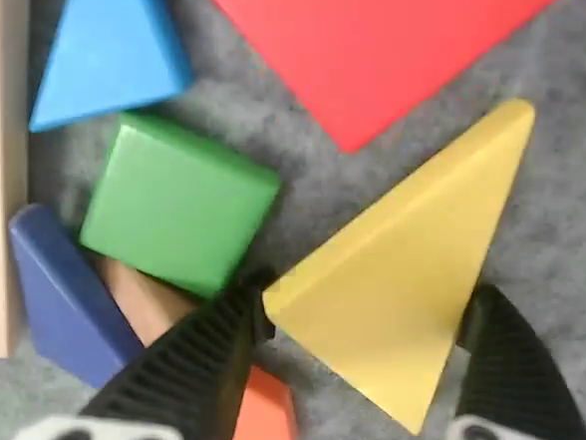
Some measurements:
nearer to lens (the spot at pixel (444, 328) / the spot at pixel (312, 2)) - the spot at pixel (312, 2)
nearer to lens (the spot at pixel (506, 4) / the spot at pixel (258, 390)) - the spot at pixel (506, 4)
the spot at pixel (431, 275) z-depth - 10.7 centimetres
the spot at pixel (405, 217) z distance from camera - 9.8 centimetres
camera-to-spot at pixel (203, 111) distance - 9.7 centimetres
